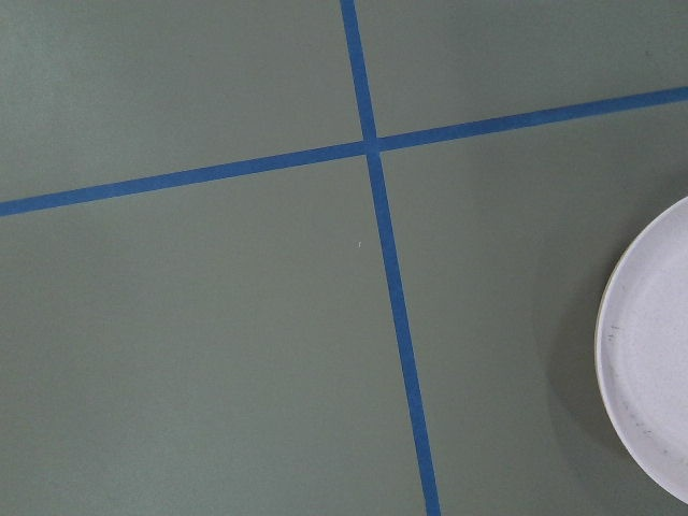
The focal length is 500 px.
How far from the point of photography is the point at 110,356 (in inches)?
14.18

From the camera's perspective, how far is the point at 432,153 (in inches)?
14.09

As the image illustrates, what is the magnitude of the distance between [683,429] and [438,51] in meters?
0.320

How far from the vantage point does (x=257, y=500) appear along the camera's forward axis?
359mm

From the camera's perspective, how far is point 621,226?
0.359 meters

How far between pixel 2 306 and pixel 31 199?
0.265 feet

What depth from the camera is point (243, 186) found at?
1.178 ft

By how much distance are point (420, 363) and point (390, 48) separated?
0.743ft

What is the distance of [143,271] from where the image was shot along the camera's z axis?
1.181ft

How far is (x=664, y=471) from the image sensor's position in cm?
34.4

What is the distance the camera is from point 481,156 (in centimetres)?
35.8

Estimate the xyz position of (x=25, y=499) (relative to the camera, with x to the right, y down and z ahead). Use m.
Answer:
(-0.232, 0.173, 0.361)

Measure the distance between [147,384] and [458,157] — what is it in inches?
10.88

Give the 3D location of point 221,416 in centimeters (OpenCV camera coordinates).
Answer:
(-8.8, 11.2, 36.0)

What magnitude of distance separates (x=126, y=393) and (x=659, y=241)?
39.0 centimetres

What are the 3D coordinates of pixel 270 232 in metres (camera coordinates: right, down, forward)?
(-0.053, -0.020, 0.359)

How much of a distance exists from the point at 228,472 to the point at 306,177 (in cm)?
21.9

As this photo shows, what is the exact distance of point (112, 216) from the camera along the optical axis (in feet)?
1.181
